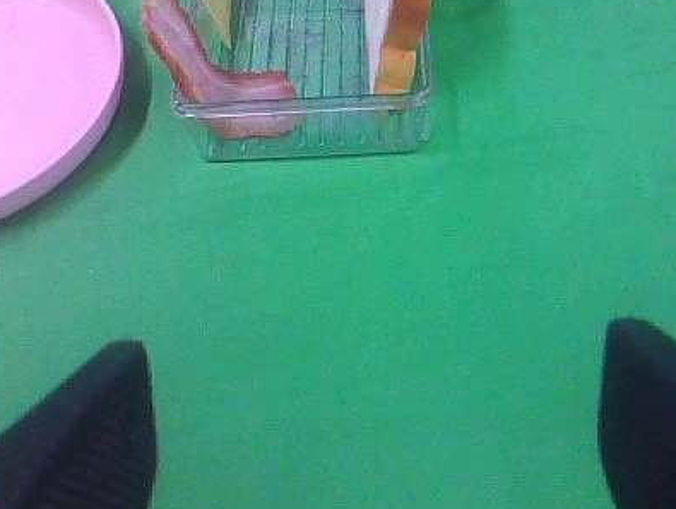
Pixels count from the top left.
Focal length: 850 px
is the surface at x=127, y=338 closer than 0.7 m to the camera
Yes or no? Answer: Yes
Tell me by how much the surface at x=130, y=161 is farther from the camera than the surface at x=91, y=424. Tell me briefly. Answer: 0.365 m more distance.
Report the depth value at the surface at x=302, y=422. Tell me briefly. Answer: Around 0.372 m.
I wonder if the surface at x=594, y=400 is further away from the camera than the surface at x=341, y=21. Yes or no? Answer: No
